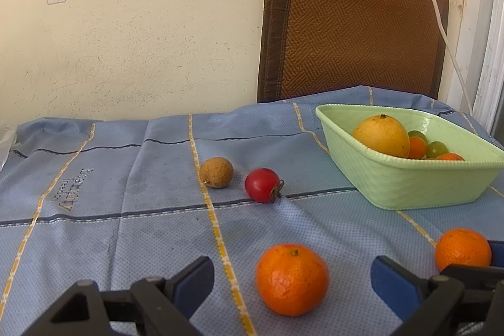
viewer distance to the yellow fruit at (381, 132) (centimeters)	29.4
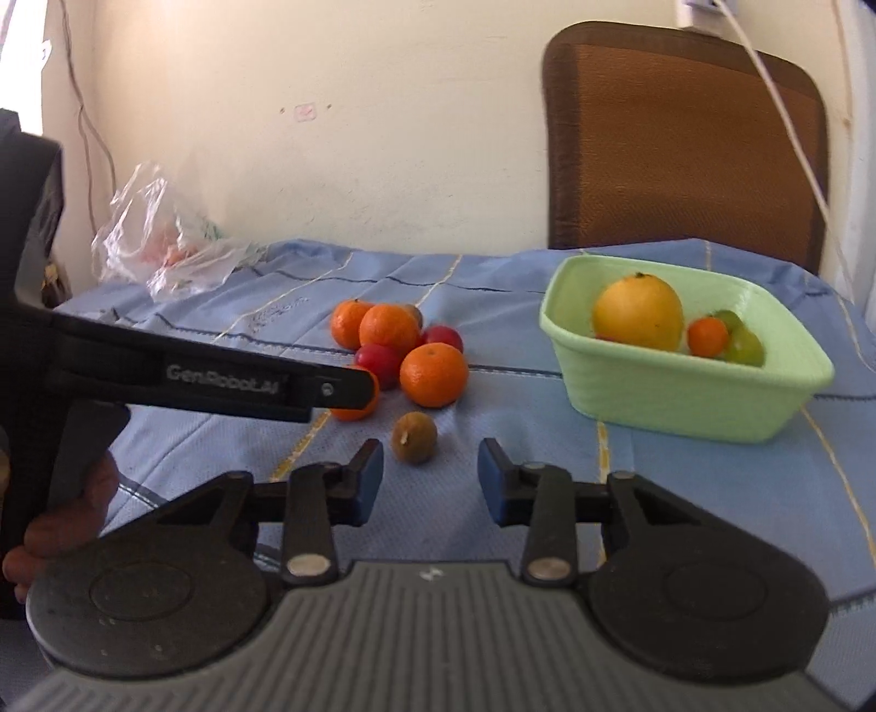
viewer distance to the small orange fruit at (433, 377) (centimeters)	21.5
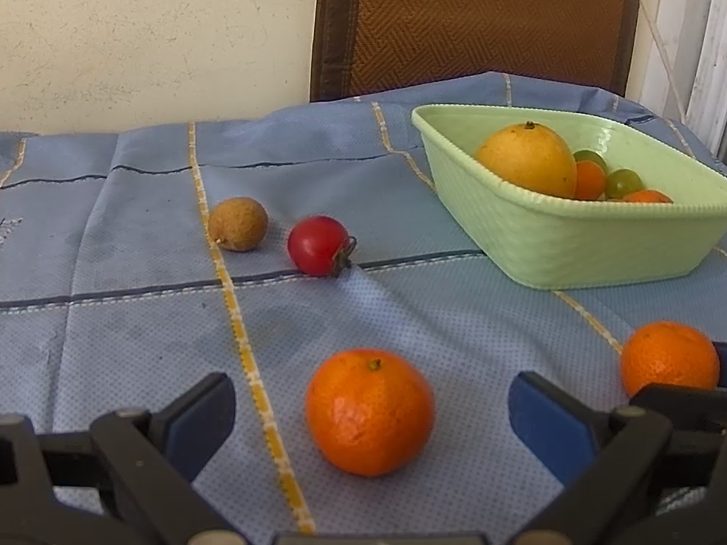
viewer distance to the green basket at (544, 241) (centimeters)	23.7
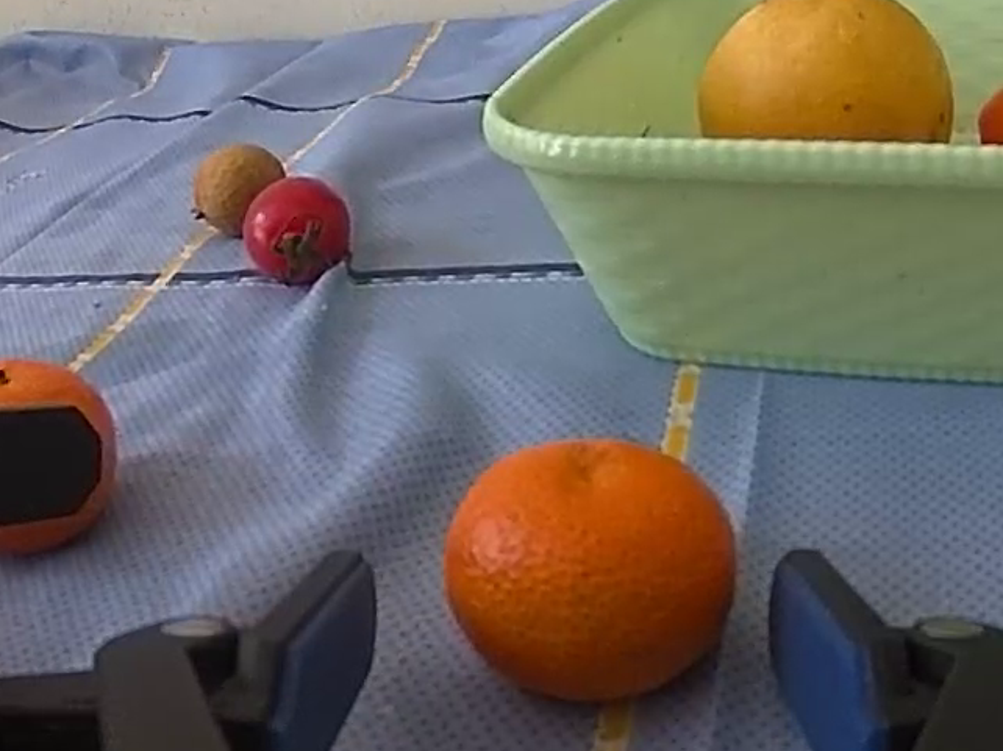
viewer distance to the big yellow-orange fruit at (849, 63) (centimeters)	25.6
